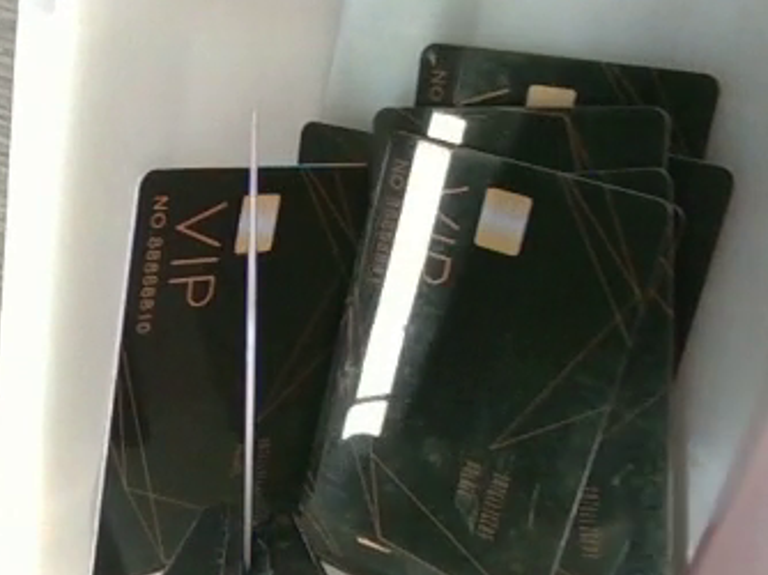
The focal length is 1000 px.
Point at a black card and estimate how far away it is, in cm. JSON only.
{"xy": [467, 77], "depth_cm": 18.3}
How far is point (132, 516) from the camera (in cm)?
18.7
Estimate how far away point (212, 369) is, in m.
0.190
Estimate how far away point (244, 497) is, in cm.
21.7
